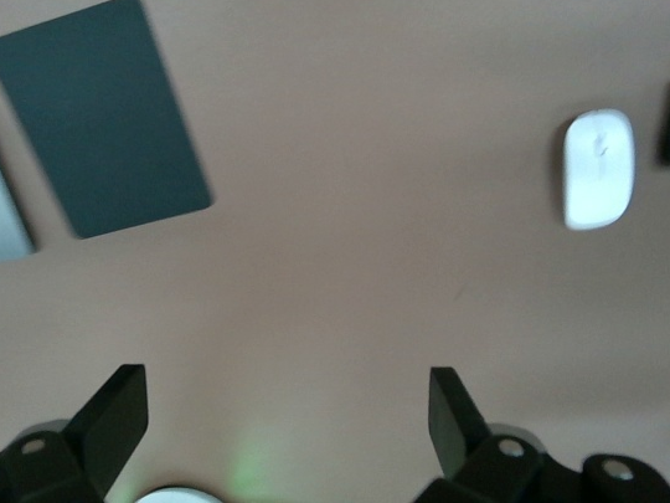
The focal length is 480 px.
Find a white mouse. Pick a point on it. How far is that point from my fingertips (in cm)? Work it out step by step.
Where the fingertips would meet: pixel (287, 392), depth ≈ 16.4 cm
White mouse: pixel (599, 139), depth ≈ 42.7 cm
Forward = object depth − fingertip depth = 42.7 − 16.4 = 26.3 cm
Right of the fingertips ≈ 26.3 cm
Down from the fingertips ≈ -12.5 cm
Distance = √(forward² + right² + down²) = √(26.3² + 26.3² + (-12.5)²) = 39.2 cm
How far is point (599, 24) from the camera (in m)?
0.41
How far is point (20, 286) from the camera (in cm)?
53.5
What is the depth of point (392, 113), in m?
0.45
